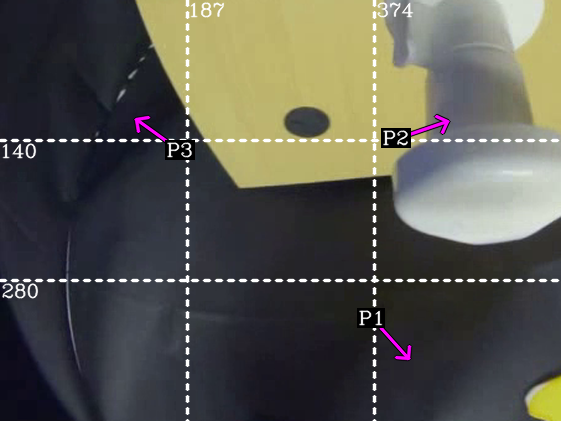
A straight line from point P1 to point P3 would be 0.704 meters long.
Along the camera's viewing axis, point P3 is 0.831 meters out.
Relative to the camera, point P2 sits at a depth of 0.069 meters.
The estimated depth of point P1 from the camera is 0.505 meters.
